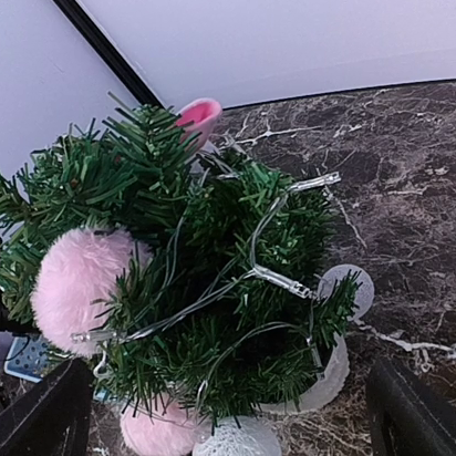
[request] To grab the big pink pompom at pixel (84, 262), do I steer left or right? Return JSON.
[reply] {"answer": "left"}
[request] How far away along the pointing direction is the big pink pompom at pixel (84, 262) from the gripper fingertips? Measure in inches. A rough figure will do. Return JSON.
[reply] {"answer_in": 2}
